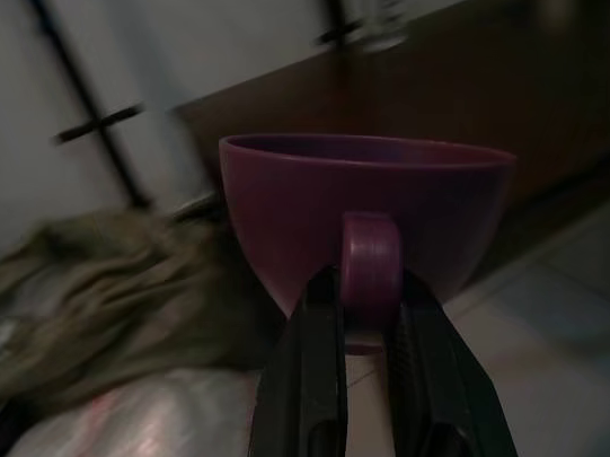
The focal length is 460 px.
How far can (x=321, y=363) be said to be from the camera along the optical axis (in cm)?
7.6

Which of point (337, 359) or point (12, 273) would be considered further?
point (12, 273)

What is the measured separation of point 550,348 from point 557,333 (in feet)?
0.140

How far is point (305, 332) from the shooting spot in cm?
8.3

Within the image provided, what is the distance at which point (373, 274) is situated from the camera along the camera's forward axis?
0.299 feet

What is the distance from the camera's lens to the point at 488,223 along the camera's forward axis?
0.400ft

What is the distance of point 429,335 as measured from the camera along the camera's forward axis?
0.269 ft

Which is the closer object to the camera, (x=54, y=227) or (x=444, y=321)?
(x=444, y=321)

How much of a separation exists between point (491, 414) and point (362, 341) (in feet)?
0.106

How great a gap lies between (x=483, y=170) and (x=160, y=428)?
29.94 inches

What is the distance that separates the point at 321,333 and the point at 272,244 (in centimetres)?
4.9

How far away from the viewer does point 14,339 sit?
0.822 metres

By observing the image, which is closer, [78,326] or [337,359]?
[337,359]

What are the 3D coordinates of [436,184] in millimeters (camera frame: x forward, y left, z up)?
(103, -30, 10)

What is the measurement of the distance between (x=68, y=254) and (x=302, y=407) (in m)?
1.104

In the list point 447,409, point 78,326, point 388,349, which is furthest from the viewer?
point 78,326

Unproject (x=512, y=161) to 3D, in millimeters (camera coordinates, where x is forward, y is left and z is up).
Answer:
(119, -55, 18)

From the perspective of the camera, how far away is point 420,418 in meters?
0.071

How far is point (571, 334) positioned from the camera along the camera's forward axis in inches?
37.17

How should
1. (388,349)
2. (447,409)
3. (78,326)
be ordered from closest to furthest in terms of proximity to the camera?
(447,409), (388,349), (78,326)

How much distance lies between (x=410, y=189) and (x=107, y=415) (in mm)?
858

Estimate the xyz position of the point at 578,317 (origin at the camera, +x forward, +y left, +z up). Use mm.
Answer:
(970, -589, -191)

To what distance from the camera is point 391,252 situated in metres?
0.093
